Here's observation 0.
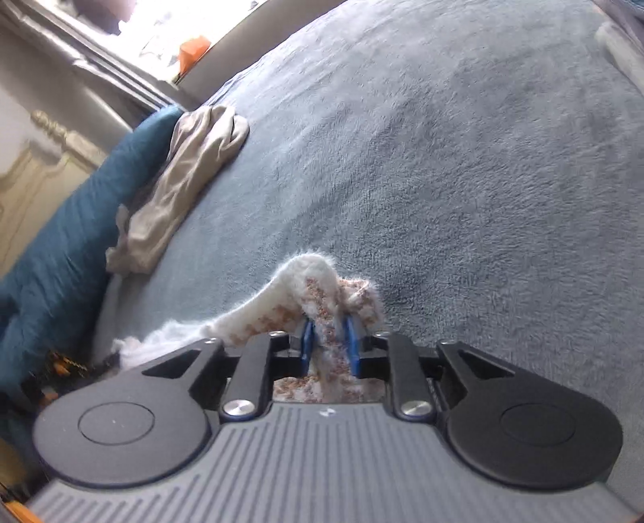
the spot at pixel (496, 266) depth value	0.191 metres
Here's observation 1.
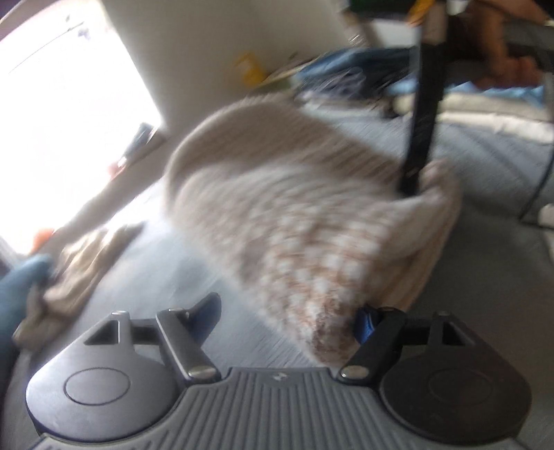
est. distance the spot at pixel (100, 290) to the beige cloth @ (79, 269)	0.154 metres
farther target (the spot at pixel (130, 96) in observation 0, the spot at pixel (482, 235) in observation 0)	the spot at pixel (130, 96) in observation 0
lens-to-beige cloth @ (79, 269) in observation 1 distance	0.509 metres
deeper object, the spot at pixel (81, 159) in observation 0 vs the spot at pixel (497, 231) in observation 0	the spot at pixel (81, 159) in observation 0
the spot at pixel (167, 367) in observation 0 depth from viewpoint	0.082 metres
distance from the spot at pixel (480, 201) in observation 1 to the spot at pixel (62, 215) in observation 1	2.490 metres
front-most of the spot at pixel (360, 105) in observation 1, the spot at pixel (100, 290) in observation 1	the spot at pixel (100, 290) in observation 1
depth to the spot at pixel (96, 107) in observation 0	1.326 metres
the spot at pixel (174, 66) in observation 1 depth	1.666 metres
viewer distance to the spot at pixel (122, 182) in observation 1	1.707 metres
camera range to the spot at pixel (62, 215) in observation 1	1.620 metres
